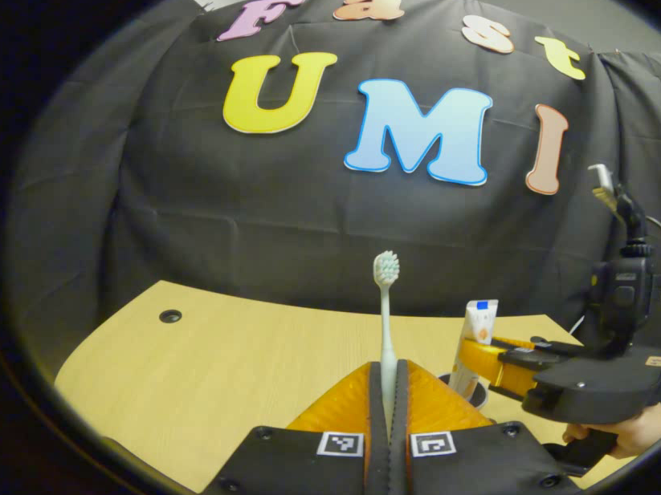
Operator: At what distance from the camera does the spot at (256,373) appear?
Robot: approx. 0.395 m
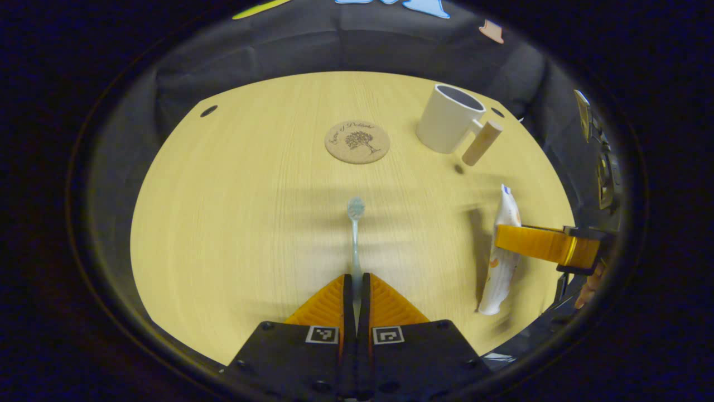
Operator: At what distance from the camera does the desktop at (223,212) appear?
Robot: approx. 0.188 m
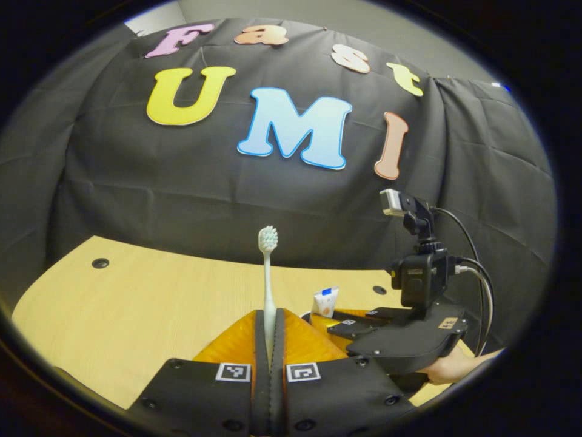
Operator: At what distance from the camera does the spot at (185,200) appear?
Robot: approx. 0.627 m
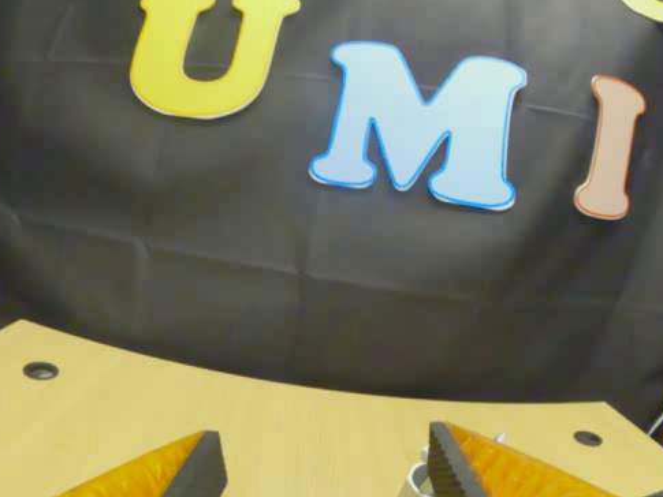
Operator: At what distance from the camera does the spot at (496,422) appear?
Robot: approx. 0.717 m
